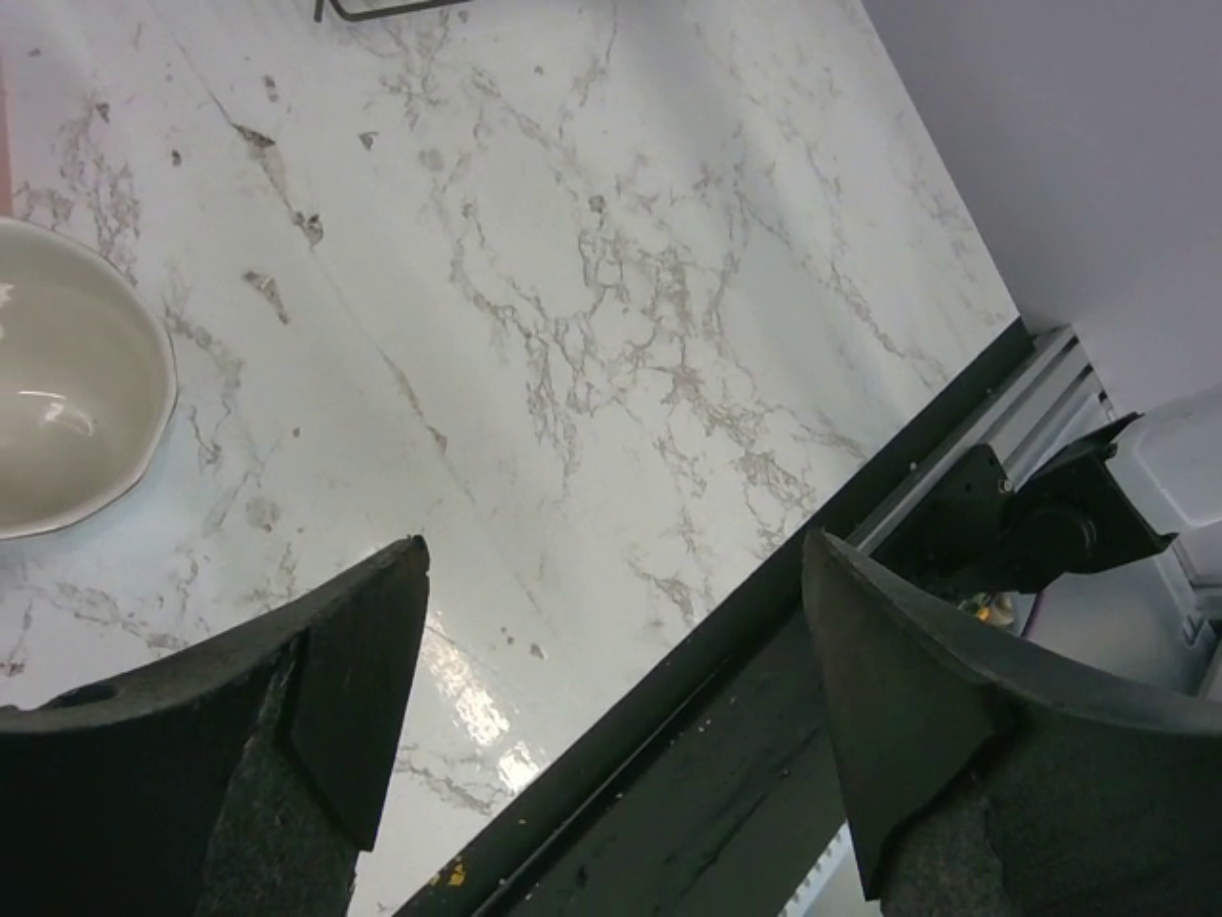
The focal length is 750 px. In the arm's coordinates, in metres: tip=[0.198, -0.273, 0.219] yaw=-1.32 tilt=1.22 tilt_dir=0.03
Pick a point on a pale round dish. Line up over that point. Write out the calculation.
Pale round dish: pixel (86, 358)
Going straight down, the gripper lands at: (372, 617)
Gap right in the image ≈ -0.111 m
Gap up in the image ≈ 0.078 m
Image right, in the arm's axes = (cos(yaw), sin(yaw)) = (cos(-1.32), sin(-1.32)) = (0.248, -0.969)
Image up, in the arm's axes = (-sin(yaw), cos(yaw)) = (0.969, 0.248)
Move = gap right × image right + gap up × image up = -0.111 × (0.248, -0.969) + 0.078 × (0.969, 0.248) = (0.048, 0.127) m
Target = tip + move = (0.198, -0.273) + (0.048, 0.127) = (0.246, -0.146) m
Length of the move = √(0.048² + 0.127²) = 0.136 m
Already lined up (within 0.02 m)? 0.136 ≥ 0.02, so no
